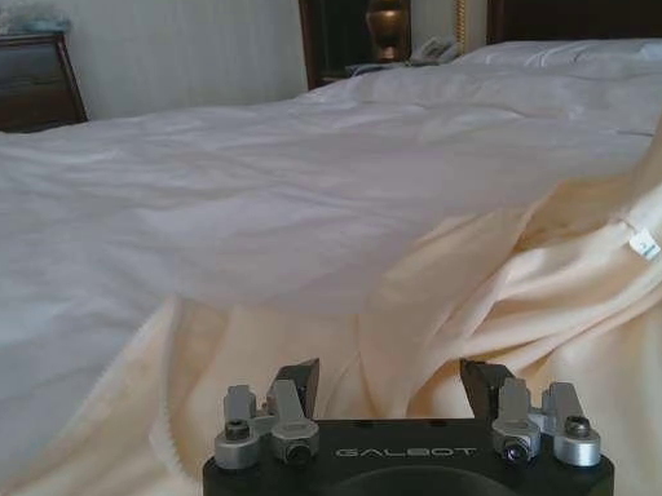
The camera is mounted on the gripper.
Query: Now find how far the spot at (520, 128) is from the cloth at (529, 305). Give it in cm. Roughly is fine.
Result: 62 cm.
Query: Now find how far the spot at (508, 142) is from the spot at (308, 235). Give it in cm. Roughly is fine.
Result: 43 cm.
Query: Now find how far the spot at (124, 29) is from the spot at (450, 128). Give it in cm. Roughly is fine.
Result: 287 cm.
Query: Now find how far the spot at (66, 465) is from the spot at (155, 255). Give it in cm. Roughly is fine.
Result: 26 cm.
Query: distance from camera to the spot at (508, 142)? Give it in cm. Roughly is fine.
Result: 78 cm.
